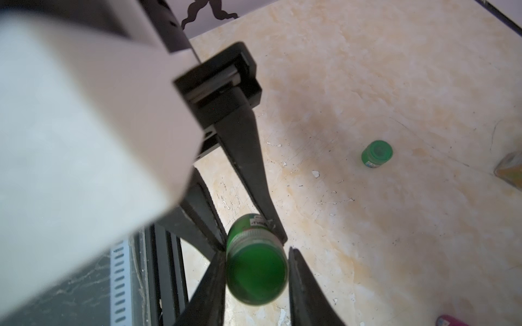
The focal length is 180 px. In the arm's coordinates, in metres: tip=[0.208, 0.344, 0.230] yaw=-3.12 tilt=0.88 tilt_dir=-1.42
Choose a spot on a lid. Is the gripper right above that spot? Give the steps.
Lid: at (257, 275)
Where the gripper would land: (255, 261)
Gap right in the picture: about 0.001 m
Gap up in the picture: about -0.005 m
Picture right, in the arm's axes = (cos(yaw), sin(yaw)) = (cos(-3.12), sin(-3.12)) = (-1.000, -0.022)
Picture up, in the arm's axes = (-sin(yaw), cos(yaw)) = (0.022, -1.000)
Move = gap right * picture right + gap up * picture up = 0.001 * (-1.000, -0.022) + (-0.005) * (0.022, -1.000) = (-0.001, 0.005) m
New position = tip + move = (0.208, 0.344) + (-0.001, 0.005) = (0.207, 0.349) m
Length of the move = sqrt((-0.001)^2 + 0.005^2) = 0.005 m
Lined up (within 0.02 m)? 0.005 < 0.02, so yes
